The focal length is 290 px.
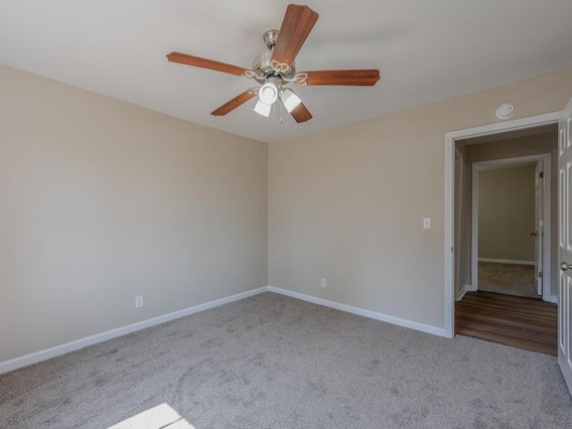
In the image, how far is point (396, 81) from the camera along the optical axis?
2525 mm

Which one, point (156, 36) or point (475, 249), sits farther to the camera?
point (475, 249)

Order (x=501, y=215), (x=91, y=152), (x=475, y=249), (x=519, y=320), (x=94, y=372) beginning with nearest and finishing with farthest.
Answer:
(x=94, y=372)
(x=91, y=152)
(x=519, y=320)
(x=475, y=249)
(x=501, y=215)

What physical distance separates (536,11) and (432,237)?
6.37 ft

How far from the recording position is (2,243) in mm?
2165

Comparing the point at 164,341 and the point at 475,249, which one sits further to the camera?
the point at 475,249

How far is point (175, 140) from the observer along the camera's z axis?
334 cm

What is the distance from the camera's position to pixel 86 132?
8.60 feet

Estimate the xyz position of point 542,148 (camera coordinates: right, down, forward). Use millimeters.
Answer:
(3622, -934, 4215)

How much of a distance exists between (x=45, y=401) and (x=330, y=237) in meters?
3.12

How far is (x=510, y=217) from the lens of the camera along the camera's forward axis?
7.27m

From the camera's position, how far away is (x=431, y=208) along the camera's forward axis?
120 inches

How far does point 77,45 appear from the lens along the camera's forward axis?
1.95 m

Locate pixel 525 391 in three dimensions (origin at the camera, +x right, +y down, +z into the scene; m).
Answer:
(1.67, 1.24, 2.07)

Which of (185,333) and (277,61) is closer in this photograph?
(277,61)

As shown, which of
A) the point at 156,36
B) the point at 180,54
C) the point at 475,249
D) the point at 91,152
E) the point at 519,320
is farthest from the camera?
the point at 475,249

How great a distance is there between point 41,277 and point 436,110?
13.2ft

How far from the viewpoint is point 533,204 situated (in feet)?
22.7

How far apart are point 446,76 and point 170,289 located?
349 centimetres

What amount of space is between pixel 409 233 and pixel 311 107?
173 cm

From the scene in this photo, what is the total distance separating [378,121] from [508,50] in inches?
55.0

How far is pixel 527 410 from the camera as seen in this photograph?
1.88 metres

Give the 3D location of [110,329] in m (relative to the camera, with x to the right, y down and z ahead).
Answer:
(-1.76, 1.15, 2.80)
